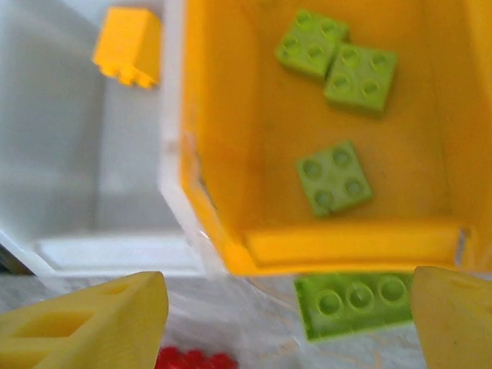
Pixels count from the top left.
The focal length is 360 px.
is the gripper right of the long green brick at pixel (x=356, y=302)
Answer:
no
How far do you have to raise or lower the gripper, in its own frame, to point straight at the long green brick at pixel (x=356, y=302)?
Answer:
down 72 mm
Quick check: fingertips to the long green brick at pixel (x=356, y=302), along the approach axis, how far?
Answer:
around 59 mm
